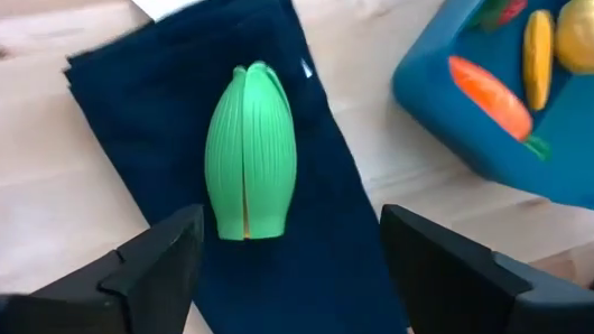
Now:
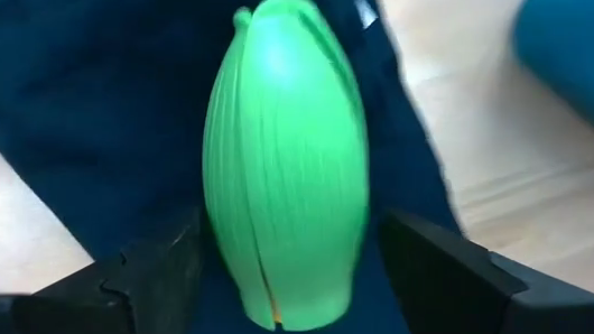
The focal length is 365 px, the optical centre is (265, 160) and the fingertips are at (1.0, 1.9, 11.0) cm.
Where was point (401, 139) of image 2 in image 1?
[329, 140]
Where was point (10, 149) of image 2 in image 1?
[101, 127]
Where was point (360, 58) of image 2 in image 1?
[303, 95]
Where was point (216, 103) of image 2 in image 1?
[219, 113]
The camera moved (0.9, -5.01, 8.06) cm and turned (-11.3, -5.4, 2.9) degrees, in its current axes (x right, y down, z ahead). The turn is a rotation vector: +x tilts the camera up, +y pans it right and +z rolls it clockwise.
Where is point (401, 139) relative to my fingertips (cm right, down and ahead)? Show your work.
Match in image 1: (329, 140)
Lens distortion: small
With the camera's turn undone = (329, 140) rotated by (11.3, 5.4, -2.9) degrees = (365, 60)
Shift in y = 60 - 139 = -79 px
Pixels from centre = 60 - 160 = -100 px
Depth = (focal length × move down - pixels from centre × move ahead) / shift = (365 × (-5.01) - (-100) × 8.06) / (-79) = (-1828.65 - (-806)) / (-79) = -1022.65 / (-79) = 12.9 cm
Right of the camera = (x - centre x) × depth / focal length = (401 - 265) × 12.9 / 365 = 4.8 cm
Down from the camera = (y - centre y) × depth / focal length = (139 - 160) × 12.9 / 365 = -0.7 cm
Offset = (right, down, depth) - fingertips = (4.8, -0.7, 12.9) - (1.0, 1.9, 11.0) = (3.8, -2.6, 1.9) cm
Is that point where the fingertips would close? no
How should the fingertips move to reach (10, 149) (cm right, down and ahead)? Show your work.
Match in image 1: (101, 127)
Lens distortion: small
With the camera's turn undone = (101, 127) rotated by (11.3, 5.4, -2.9) degrees = (133, 62)
Shift in x = 133 - 10 = 123 px
Pixels from centre = 133 - 265 = -132 px
Depth = (focal length × move right - pixels from centre × move ahead) / shift = (365 × 0.9 - (-132) × 8.06) / 123 = (328.5 - (-1063.92)) / 123 = 1392.42 / 123 = 11.3 cm
Right of the camera = (x - centre x) × depth / focal length = (10 - 265) × 11.3 / 365 = -7.9 cm
Down from the camera = (y - centre y) × depth / focal length = (149 - 160) × 11.3 / 365 = -0.3 cm
Offset = (right, down, depth) - fingertips = (-7.9, -0.3, 11.3) - (1.0, 1.9, 11.0) = (-8.9, -2.2, 0.3) cm
Is that point where the fingertips would close? no
